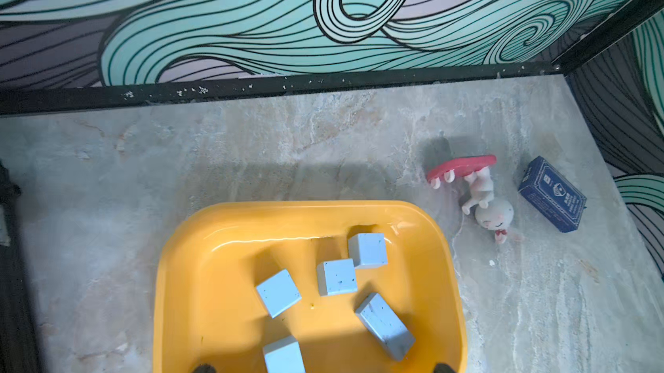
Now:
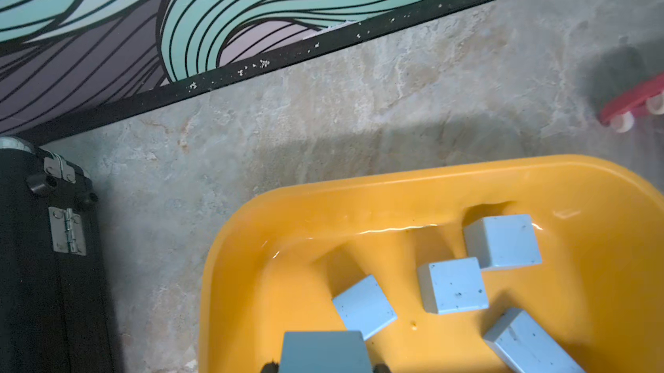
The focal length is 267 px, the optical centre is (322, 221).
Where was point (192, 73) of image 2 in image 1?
[129, 82]
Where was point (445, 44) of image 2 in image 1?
[344, 111]
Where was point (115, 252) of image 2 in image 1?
[34, 245]
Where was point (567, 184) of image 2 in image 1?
[401, 217]
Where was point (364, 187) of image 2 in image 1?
[285, 208]
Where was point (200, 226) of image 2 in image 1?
[136, 225]
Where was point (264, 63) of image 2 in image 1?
[203, 90]
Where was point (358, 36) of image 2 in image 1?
[284, 87]
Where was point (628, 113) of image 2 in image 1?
[437, 178]
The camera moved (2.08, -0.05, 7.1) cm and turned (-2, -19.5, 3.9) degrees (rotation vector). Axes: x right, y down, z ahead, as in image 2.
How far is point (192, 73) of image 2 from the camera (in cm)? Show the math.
Match in image 1: (129, 82)
Lens distortion: small, but non-square pixels can throw off triangulation
Depth ~ 27.8 cm
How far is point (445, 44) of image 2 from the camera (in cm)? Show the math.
Match in image 1: (344, 111)
Lens distortion: small, but non-square pixels can throw off triangulation
Depth ~ 23.9 cm
